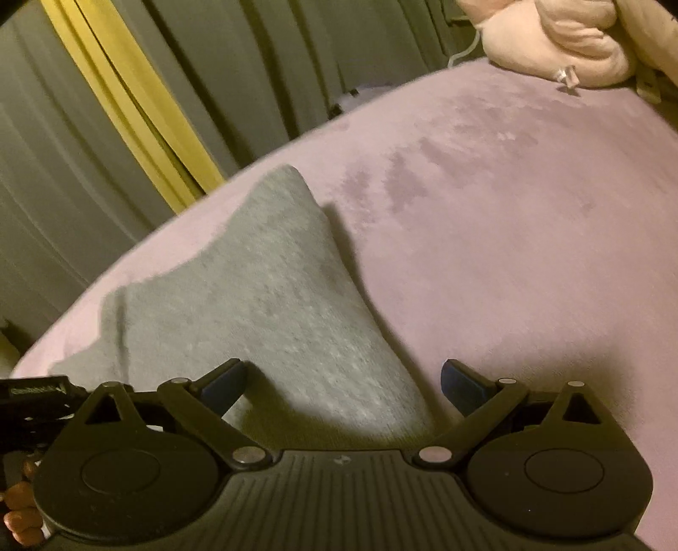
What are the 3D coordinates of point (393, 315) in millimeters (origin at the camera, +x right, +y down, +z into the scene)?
(26, 14, 169)

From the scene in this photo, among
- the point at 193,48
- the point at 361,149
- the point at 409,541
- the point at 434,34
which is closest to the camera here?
the point at 409,541

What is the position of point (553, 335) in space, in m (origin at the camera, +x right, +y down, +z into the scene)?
(0.098, 0.022, 0.123)

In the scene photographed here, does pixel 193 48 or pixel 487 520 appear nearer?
pixel 487 520

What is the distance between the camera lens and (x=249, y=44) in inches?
29.67

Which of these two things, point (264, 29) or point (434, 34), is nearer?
point (264, 29)

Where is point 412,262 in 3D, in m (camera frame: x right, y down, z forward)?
(0.040, -0.016, 0.186)

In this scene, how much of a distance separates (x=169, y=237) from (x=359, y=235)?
292mm

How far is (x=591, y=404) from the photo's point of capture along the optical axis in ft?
0.209

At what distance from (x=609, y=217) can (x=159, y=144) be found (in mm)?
1146

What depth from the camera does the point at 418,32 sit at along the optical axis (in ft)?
2.874

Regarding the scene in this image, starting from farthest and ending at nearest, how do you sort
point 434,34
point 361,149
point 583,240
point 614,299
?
point 434,34 > point 361,149 > point 583,240 > point 614,299

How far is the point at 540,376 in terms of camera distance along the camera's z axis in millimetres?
116

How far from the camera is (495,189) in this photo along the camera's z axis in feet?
0.634

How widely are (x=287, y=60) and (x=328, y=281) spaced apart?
103.9 cm

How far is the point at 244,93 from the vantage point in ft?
2.801

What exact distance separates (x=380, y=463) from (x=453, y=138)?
0.273 m

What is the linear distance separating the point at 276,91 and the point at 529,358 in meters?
1.087

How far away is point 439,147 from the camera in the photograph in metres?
0.248

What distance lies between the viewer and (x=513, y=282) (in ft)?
0.491

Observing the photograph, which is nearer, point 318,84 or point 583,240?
point 583,240

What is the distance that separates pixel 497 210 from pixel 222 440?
0.639 ft

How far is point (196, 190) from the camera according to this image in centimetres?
101.3
